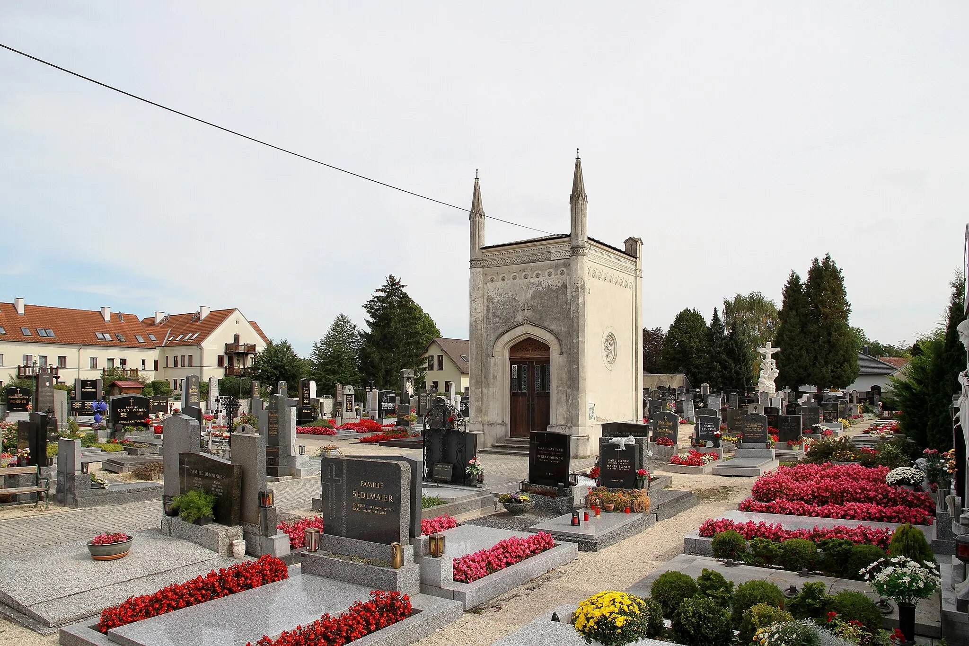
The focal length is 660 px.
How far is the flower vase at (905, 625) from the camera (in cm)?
579.3
